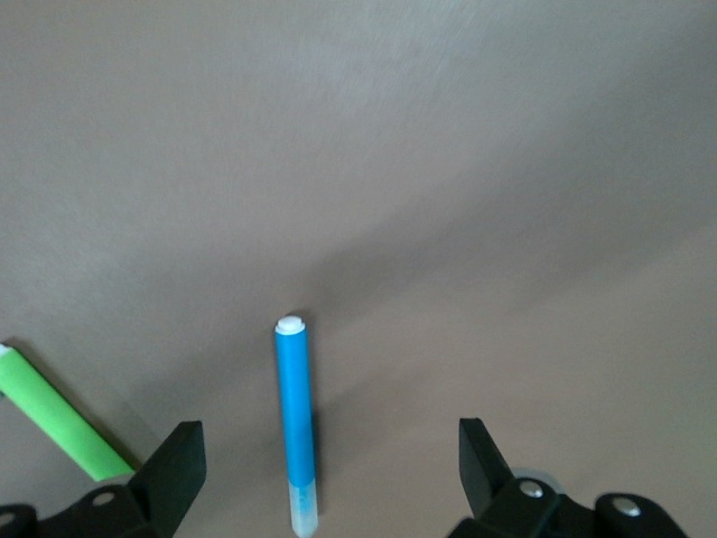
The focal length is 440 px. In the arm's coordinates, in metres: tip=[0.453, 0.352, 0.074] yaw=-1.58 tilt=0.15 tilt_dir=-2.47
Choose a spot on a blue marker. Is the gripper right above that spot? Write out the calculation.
Blue marker: at (292, 346)
Going straight down, the gripper lands at: (326, 348)
Error right in the picture: about -0.017 m
Error up in the picture: about 0.007 m
Picture right, in the arm's axes = (cos(yaw), sin(yaw)) = (cos(-1.58), sin(-1.58)) = (-0.009, -1.000)
Picture up, in the arm's axes = (-sin(yaw), cos(yaw)) = (1.000, -0.009)
Move = error right * picture right + error up * picture up = -0.017 * (-0.009, -1.000) + 0.007 * (1.000, -0.009) = (0.007, 0.017) m
Target = tip + move = (0.453, 0.352) + (0.007, 0.017) = (0.460, 0.369) m
Distance to move = sqrt(0.007^2 + 0.017^2) = 0.018 m
Lined up (within 0.02 m)? 0.018 < 0.02, so yes
